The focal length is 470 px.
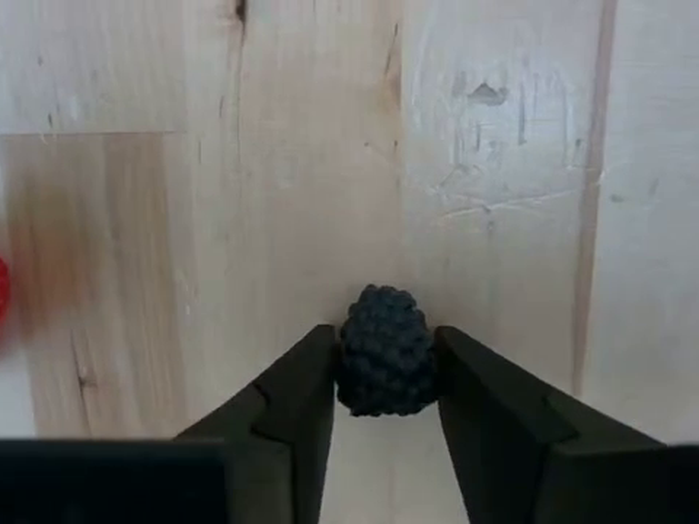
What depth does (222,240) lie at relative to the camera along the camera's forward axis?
10.7cm

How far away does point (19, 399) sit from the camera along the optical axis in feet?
0.38

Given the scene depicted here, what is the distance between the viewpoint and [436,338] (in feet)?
0.34

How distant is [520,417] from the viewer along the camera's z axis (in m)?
0.07

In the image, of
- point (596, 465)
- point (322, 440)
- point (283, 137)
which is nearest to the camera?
point (596, 465)

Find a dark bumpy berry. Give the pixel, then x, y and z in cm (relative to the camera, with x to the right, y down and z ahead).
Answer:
(386, 350), at (0.7, 1.7, 9.4)

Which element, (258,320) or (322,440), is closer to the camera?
(322,440)

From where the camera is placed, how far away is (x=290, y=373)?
0.08m

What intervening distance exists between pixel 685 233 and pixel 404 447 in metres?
0.08

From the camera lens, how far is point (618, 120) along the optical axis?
0.10 m

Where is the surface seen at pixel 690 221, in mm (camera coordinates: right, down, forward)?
(74, -9, 104)

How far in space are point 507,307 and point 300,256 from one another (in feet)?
0.16

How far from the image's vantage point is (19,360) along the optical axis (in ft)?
0.37

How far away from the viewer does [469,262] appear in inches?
4.20

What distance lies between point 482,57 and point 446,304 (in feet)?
0.17

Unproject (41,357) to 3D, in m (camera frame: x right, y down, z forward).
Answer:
(-0.075, 0.023, 0.114)

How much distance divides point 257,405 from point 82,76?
3.26 inches
